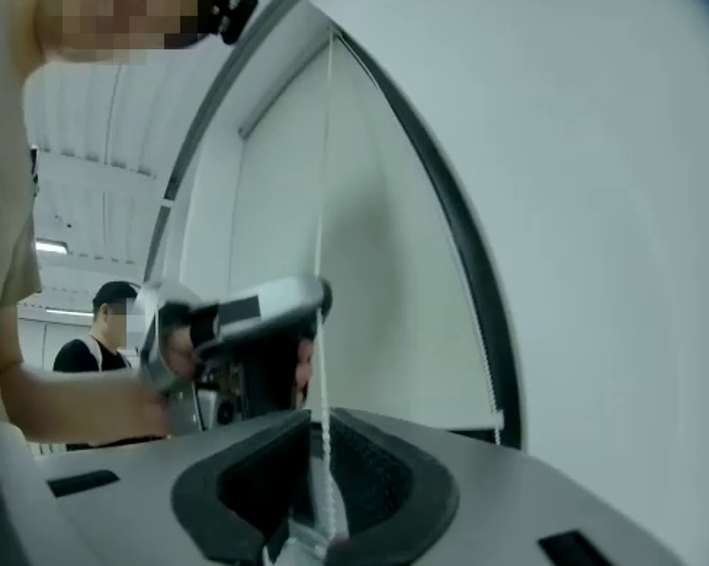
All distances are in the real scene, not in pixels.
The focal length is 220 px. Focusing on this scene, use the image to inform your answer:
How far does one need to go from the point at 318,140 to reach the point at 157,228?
6.879 ft

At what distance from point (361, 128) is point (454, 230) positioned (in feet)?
1.416

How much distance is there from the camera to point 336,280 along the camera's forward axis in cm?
53.2

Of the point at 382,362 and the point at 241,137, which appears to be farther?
the point at 241,137

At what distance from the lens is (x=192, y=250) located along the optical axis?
696 millimetres

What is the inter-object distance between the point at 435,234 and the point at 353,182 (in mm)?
263

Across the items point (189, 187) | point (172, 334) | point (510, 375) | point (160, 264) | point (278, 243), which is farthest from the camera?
point (160, 264)

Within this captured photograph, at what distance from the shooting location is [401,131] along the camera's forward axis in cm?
49.4

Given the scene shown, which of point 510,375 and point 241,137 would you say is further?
point 241,137

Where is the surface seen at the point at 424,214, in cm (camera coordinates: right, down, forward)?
(14.6, -14.1, 44.5)

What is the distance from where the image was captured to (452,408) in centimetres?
34.0

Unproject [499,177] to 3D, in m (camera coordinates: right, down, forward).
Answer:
(0.256, -0.185, 0.346)

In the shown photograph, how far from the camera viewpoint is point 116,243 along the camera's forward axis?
1721 millimetres

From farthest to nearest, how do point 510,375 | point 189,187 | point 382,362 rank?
point 189,187 → point 382,362 → point 510,375

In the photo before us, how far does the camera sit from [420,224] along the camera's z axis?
44.6cm

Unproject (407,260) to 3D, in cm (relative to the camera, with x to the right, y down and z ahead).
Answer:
(10.7, -4.6, 44.6)

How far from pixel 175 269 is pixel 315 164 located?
147.9cm

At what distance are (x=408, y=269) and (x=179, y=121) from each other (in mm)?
1656

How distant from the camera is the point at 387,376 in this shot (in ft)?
1.369

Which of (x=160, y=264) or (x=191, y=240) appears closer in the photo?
(x=191, y=240)

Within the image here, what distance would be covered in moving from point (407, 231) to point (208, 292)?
2.302 feet

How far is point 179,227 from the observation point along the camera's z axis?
152.6 centimetres

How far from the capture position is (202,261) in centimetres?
71.8
